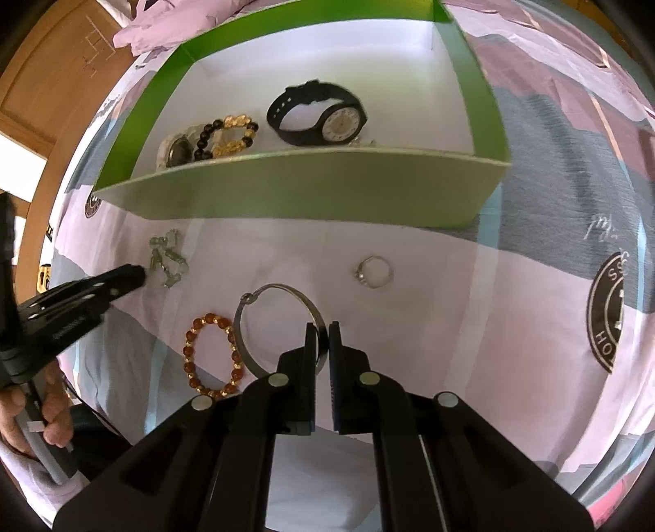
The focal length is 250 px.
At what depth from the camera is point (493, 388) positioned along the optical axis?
0.11m

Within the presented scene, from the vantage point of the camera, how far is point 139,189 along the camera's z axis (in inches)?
5.03

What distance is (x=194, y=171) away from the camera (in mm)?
103

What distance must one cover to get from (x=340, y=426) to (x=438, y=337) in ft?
0.28

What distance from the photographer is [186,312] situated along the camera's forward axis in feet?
0.56

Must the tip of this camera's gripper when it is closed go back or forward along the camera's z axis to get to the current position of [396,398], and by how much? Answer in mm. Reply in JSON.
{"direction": "back", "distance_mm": 61}

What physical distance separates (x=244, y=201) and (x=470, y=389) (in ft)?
0.56

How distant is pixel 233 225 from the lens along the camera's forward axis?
17.2 cm

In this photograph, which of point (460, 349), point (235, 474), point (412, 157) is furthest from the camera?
point (460, 349)

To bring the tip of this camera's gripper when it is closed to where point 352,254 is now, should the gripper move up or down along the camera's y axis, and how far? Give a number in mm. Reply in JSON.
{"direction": "up", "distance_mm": 44}

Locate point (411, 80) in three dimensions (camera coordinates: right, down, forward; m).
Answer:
(0.074, -0.158, 0.161)

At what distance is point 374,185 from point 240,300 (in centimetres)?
10.8

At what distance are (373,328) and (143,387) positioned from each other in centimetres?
21.1

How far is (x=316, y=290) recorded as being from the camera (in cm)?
14.8

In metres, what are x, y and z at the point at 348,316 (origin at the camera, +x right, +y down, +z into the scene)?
(0.014, 0.028, 0.141)

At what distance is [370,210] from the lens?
0.13 metres

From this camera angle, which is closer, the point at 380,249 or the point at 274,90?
the point at 380,249

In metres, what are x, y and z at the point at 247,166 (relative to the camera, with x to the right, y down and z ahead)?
(-0.032, -0.042, 0.097)

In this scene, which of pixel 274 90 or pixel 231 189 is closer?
pixel 231 189

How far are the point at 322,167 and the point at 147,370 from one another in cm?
21.7

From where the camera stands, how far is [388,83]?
0.544 ft

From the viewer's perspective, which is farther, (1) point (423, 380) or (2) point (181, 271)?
(2) point (181, 271)

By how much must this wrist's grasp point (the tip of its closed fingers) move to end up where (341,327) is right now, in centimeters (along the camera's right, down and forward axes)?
(0.9, -0.2, 1.2)

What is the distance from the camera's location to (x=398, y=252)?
14.1 cm

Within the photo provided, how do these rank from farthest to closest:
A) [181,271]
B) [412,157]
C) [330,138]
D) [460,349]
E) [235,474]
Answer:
[181,271]
[330,138]
[460,349]
[412,157]
[235,474]

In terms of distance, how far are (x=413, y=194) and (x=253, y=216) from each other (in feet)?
0.35

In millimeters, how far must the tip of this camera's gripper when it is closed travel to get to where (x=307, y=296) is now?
29
